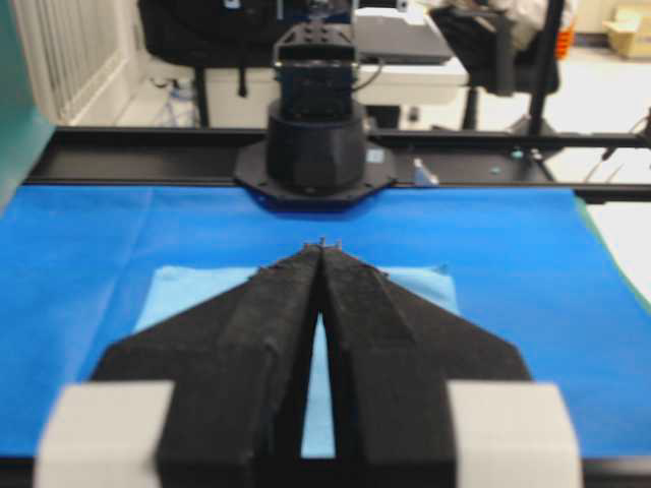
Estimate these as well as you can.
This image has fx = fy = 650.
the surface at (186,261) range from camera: 6.2 inches
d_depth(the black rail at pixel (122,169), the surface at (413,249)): 7.0 inches
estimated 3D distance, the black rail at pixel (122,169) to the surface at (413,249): 17.0 inches
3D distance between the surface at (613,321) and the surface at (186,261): 3.7 inches
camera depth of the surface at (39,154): 36.1 inches
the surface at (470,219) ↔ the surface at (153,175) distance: 16.8 inches
